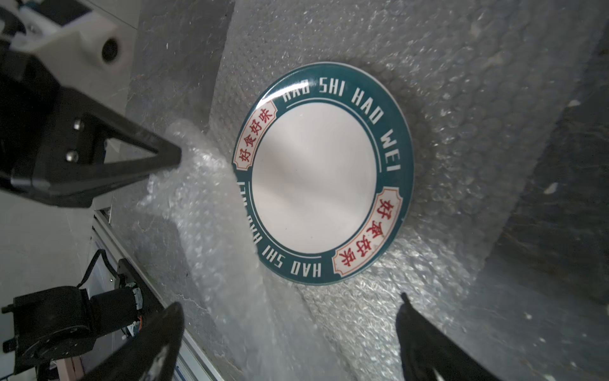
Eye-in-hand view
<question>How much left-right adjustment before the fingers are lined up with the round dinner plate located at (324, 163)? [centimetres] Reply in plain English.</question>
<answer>2.5 cm to the right to line up with the round dinner plate.</answer>
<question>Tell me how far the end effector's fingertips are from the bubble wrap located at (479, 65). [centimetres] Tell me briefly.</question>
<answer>Roughly 18.4 cm.</answer>
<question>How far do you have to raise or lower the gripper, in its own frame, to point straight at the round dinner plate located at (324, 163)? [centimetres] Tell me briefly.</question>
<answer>You'd move 2.0 cm up.</answer>
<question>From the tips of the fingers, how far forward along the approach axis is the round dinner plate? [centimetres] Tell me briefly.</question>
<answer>12.6 cm more.</answer>
